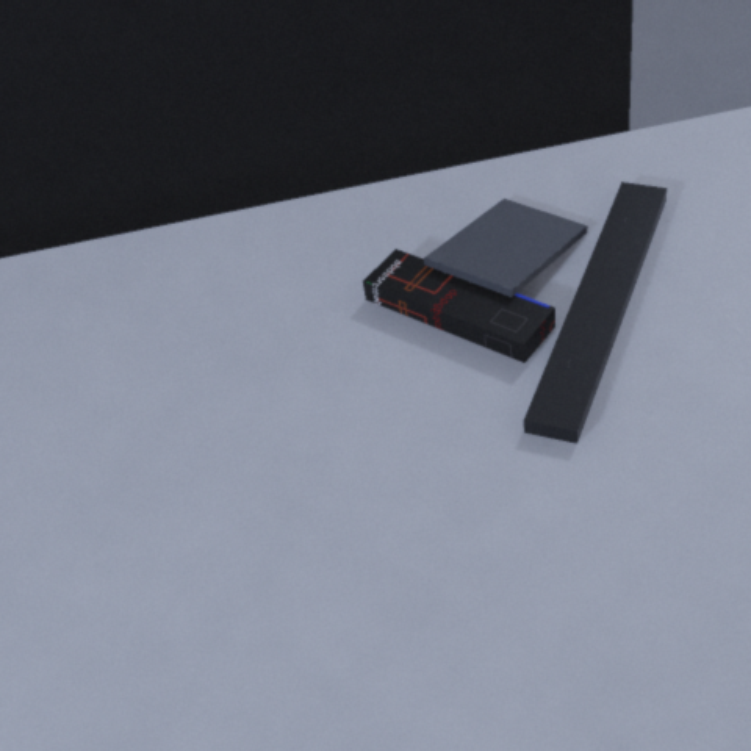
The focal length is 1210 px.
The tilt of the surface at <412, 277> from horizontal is 0 degrees.
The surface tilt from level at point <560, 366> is 0 degrees.
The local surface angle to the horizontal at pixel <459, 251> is 10 degrees.
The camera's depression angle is 45 degrees.
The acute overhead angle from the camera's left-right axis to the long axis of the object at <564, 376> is 68 degrees.
